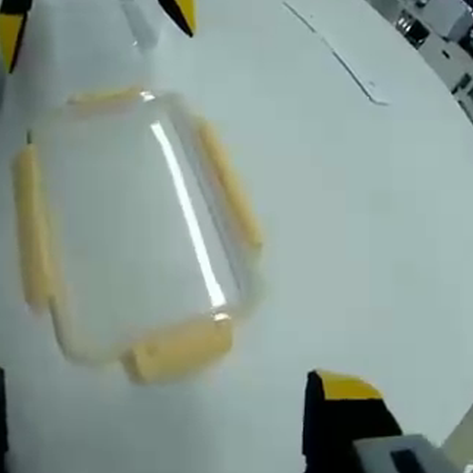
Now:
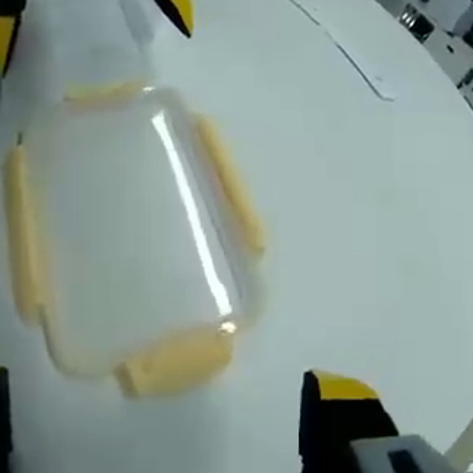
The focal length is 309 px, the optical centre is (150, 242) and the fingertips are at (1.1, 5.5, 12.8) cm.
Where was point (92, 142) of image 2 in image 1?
[97, 145]
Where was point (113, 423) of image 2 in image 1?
[119, 409]
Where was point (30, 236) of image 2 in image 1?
[39, 232]
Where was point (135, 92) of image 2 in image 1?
[138, 97]
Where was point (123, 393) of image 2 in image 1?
[129, 377]
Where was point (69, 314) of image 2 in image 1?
[77, 304]
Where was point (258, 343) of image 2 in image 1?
[257, 333]
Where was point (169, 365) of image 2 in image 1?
[172, 351]
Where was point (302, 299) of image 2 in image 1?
[297, 294]
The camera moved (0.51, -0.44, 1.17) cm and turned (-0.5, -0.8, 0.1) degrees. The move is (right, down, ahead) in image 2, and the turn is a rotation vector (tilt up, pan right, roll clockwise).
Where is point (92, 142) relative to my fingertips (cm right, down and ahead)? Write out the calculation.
Match in image 1: (97, 145)
Lens distortion: small
Corrected for the turn = (97, 145) rotated by (0.5, 0.8, -0.1) degrees = (101, 142)
Parallax in x = 101 - 92 = 9 px, too small to triangulate
Depth by eye ≈ 22.4 cm
Right of the camera ≈ -4.4 cm
Down from the camera ≈ -7.6 cm
From the fingertips = (right, down, depth) - fingertips = (-4.4, -7.6, 22.4) - (1.1, 5.5, 12.8) = (-5.5, -13.1, 9.6) cm
Between the fingers? no
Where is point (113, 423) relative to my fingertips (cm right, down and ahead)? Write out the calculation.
Match in image 1: (119, 409)
Lens distortion: too large to triangulate
Depth by eye ≈ 15.8 cm
Right of the camera ≈ -2.2 cm
Down from the camera ≈ 10.7 cm
From the fingertips = (right, down, depth) - fingertips = (-2.2, 10.7, 15.8) - (1.1, 5.5, 12.8) = (-3.3, 5.2, 3.0) cm
Between the fingers? no
